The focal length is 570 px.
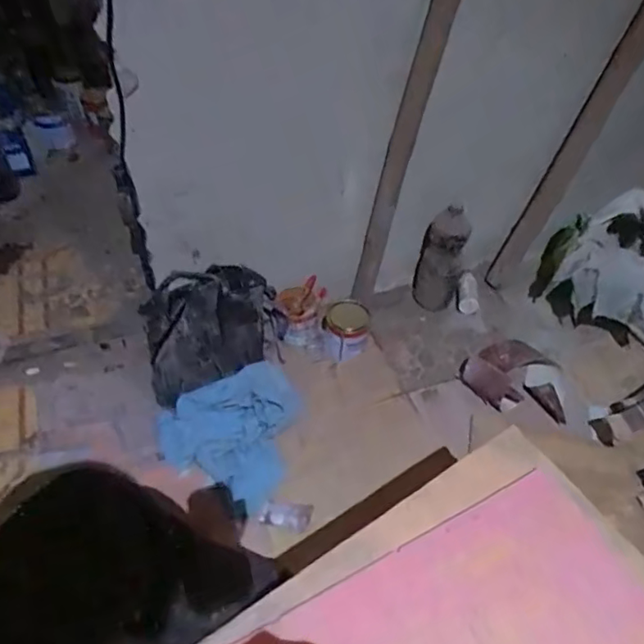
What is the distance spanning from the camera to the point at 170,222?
136.4cm

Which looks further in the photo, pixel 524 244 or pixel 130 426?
pixel 524 244

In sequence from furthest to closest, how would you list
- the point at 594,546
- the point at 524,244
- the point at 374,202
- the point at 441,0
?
the point at 524,244 → the point at 374,202 → the point at 441,0 → the point at 594,546

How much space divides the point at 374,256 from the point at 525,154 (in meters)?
0.46

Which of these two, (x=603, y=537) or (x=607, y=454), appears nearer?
(x=603, y=537)

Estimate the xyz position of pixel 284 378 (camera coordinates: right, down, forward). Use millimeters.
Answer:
(-80, 123, 1253)

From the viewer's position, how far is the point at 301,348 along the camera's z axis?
142.9 cm

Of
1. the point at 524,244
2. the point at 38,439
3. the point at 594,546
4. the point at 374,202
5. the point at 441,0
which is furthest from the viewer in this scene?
the point at 524,244

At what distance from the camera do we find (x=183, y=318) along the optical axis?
1166mm

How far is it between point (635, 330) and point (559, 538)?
37.26 inches

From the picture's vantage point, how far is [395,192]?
138.7 cm

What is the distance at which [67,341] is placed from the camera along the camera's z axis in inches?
53.61

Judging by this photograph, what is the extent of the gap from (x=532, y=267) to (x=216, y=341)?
958 mm

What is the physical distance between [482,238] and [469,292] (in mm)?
152

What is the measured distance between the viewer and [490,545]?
67.6cm

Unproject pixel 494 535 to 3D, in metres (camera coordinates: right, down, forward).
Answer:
(0.210, 0.260, 0.683)

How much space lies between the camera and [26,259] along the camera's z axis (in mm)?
1542

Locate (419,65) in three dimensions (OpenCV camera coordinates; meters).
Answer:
(0.194, -0.510, 1.138)

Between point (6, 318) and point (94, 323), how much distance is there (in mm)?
210

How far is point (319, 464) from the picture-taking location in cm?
117.8

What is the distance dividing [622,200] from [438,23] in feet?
2.15

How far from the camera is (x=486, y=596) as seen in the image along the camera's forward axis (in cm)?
63.9

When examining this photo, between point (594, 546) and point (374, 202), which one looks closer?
point (594, 546)
